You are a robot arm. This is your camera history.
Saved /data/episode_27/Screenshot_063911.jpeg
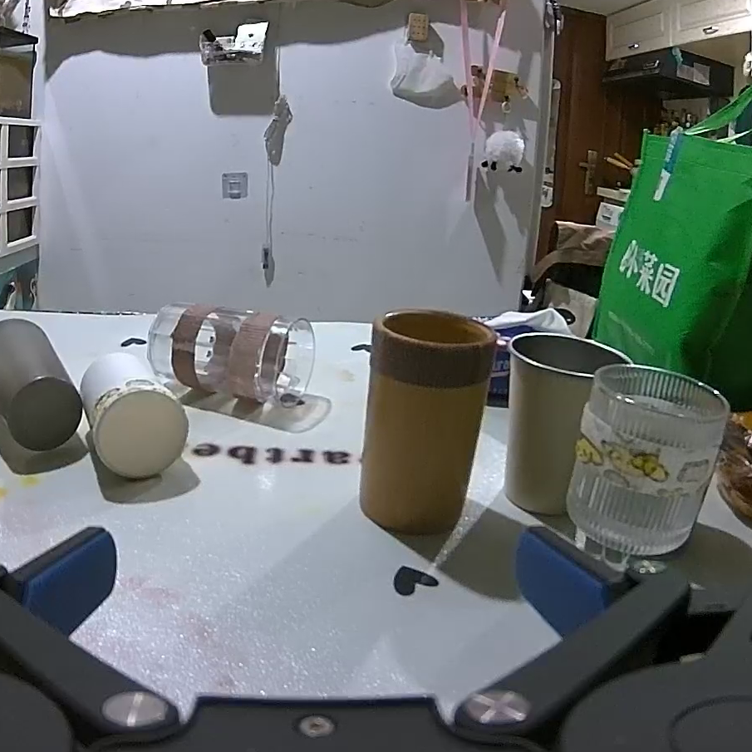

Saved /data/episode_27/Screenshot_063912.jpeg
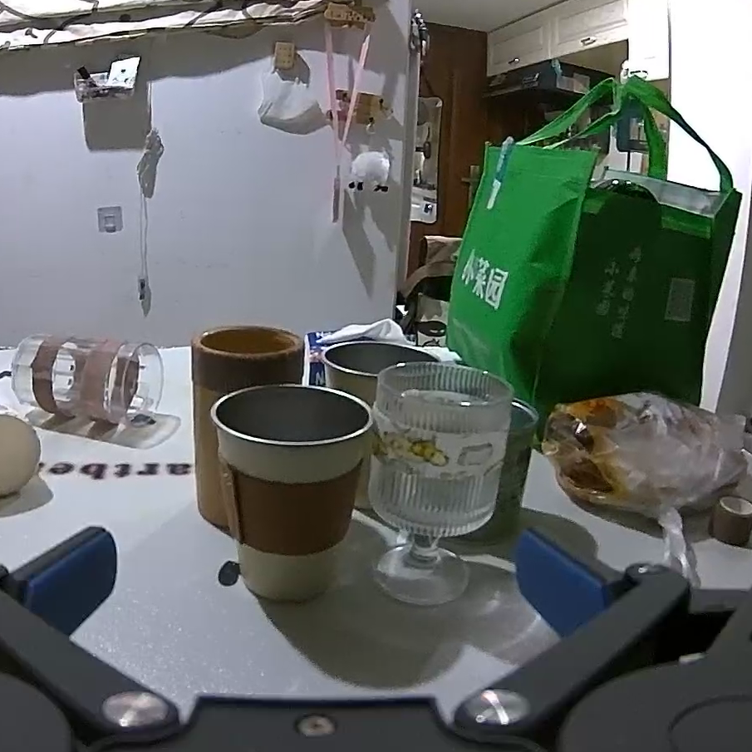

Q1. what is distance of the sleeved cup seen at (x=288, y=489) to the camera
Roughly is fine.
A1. 297 mm from the camera.

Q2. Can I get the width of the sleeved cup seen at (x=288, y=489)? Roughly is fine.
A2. My estimate is 66 mm.

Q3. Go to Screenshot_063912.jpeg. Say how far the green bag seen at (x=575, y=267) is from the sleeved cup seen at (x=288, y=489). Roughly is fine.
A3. It comes to 330 mm.

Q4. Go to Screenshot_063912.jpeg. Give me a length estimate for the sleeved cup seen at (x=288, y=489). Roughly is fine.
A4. Probably 120 mm.

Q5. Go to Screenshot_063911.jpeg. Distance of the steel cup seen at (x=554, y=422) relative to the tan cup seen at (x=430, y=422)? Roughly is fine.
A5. Close to 83 mm.

